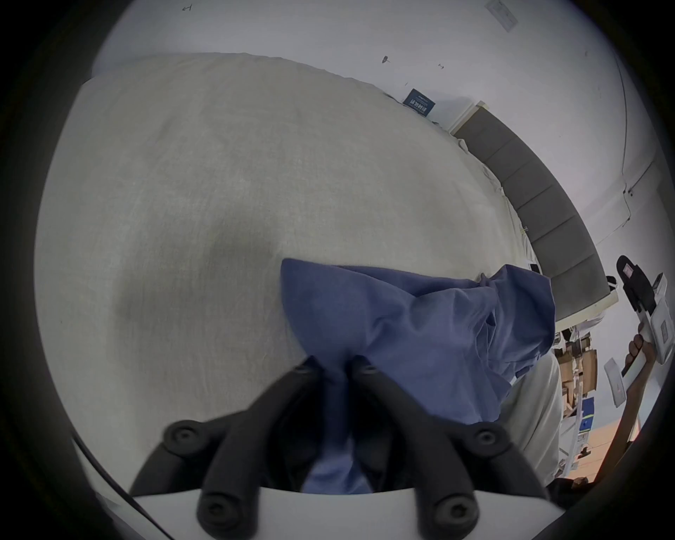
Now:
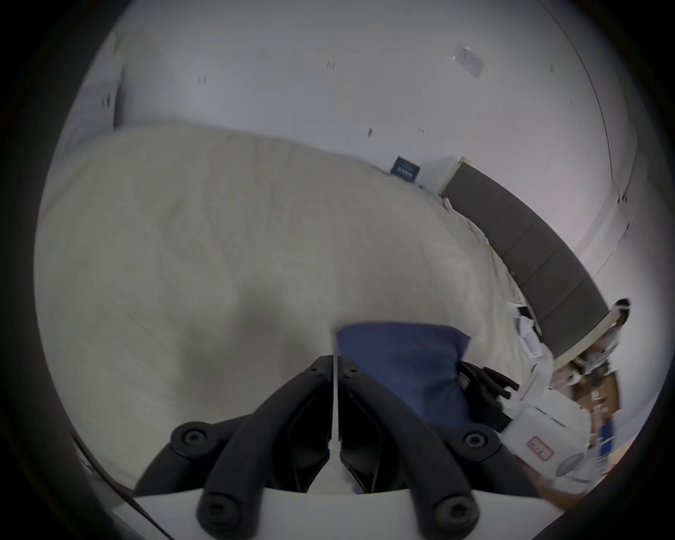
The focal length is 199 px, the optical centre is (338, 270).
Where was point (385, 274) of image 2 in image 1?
[436, 214]
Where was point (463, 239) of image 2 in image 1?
[484, 184]
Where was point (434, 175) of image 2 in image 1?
[449, 113]
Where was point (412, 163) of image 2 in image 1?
[427, 98]
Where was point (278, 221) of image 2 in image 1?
[314, 140]
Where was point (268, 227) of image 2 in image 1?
[304, 147]
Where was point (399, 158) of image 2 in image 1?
[413, 91]
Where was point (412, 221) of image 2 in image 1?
[442, 158]
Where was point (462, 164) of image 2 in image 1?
[480, 108]
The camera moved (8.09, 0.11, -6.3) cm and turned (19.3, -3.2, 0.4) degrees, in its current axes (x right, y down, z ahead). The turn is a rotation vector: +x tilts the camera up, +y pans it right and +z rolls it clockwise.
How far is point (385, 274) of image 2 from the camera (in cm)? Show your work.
Match in image 1: (436, 214)
Lens distortion: too large to triangulate
Estimated depth: about 33.5 cm
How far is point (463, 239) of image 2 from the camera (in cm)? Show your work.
Match in image 1: (484, 184)
Lens distortion: too large to triangulate
Estimated depth: about 65.4 cm
